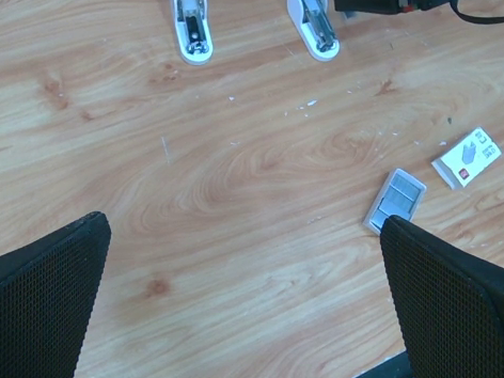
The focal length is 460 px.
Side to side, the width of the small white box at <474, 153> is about 3.1 cm.
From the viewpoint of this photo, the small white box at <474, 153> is 39.6 cm away.
